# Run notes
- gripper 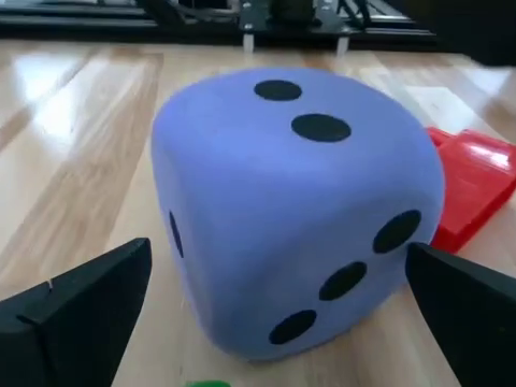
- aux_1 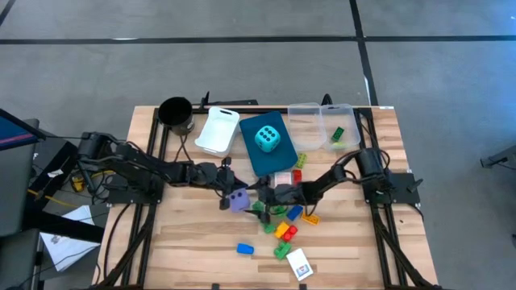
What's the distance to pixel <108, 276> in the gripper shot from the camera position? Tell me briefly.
Depth: 8 cm.

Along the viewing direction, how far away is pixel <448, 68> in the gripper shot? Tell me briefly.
Depth: 38 cm.

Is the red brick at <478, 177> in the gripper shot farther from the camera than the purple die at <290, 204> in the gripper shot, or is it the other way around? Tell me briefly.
The red brick, by depth.

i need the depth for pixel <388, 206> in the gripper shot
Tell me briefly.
It's roughly 9 cm from the lens.

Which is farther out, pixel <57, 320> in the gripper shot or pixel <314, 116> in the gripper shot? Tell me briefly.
That would be pixel <314, 116> in the gripper shot.

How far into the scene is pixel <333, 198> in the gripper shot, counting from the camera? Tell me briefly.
The camera is 8 cm from pixel <333, 198> in the gripper shot.

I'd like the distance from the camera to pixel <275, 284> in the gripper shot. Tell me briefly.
It's about 9 cm away.

